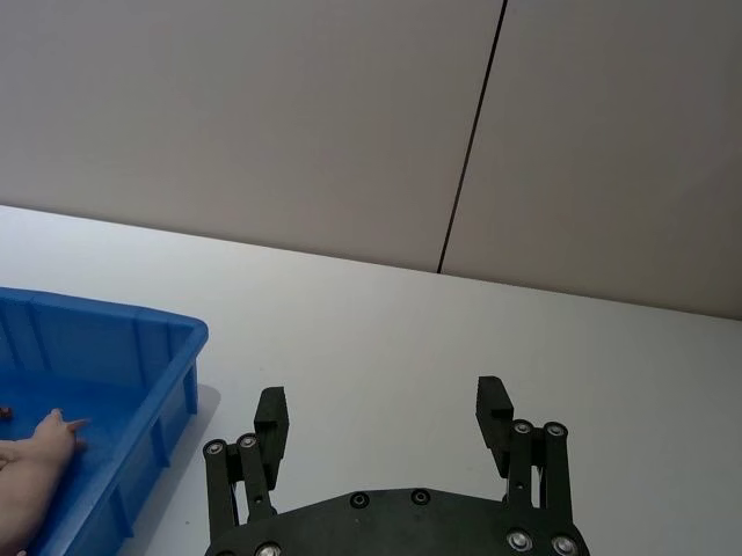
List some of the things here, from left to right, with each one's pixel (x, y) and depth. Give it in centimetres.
pink toy pig: [31, 469]; 25.3 cm
blue plastic bin: [130, 371]; 33.9 cm

